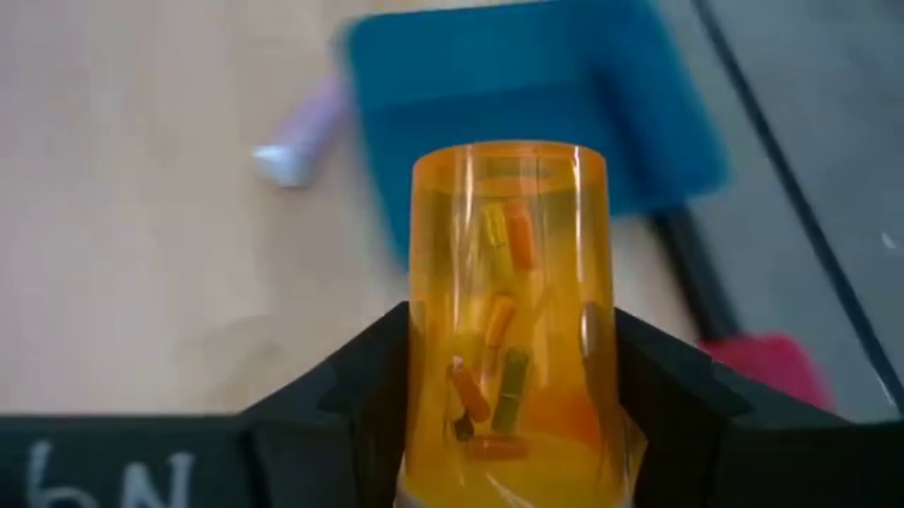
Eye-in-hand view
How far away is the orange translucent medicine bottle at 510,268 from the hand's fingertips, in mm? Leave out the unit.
35
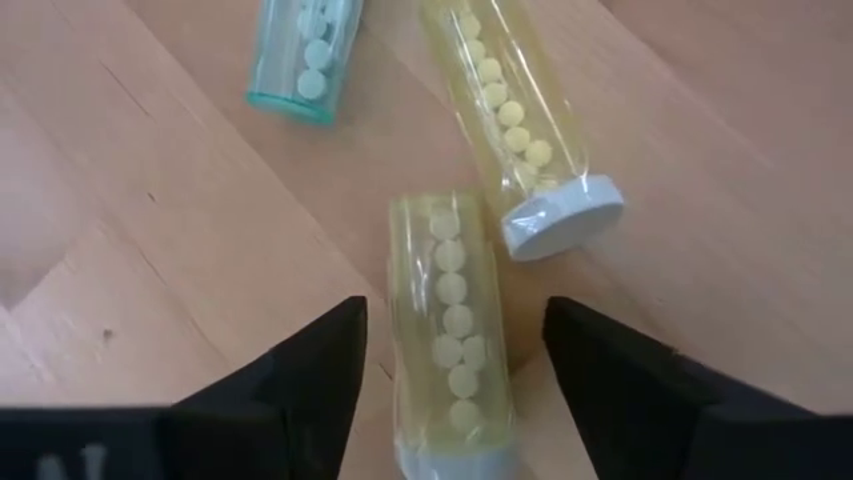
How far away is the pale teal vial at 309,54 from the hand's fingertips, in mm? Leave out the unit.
75
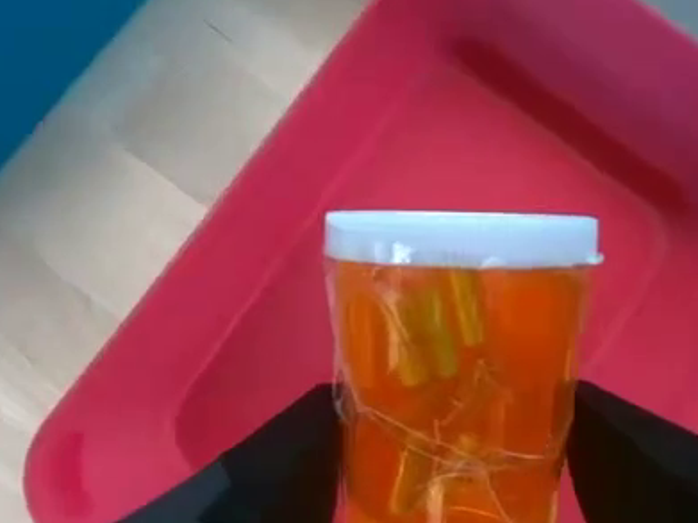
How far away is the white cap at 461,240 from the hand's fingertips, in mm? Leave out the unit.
42
